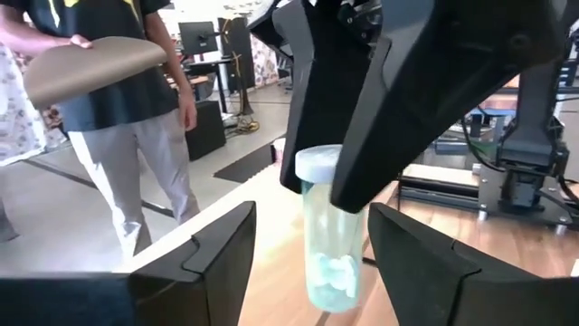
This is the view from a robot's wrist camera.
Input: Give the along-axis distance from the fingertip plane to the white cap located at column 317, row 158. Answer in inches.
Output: 0.4 in from the fingertips.
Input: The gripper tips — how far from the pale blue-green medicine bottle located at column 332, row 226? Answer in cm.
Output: Approximately 1.0 cm.
